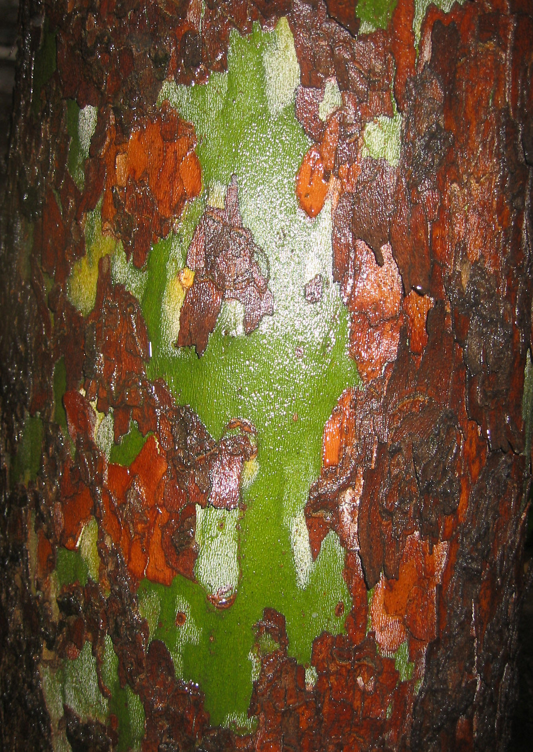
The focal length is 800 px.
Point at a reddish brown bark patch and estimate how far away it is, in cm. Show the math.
Pixel: (223, 273)
Edges: (200, 354), (235, 177)
Apparent size = √((235 − 200)² + (354 − 177)²) = 180 px
True size ≈ 10.5 cm
Distance from the camera = focal length × true size ÷ apparent size = 800 × 10.5 ÷ 180 = 46.7 cm
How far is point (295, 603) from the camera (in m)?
0.47
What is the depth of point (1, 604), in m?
0.59
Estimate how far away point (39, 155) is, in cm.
54.9
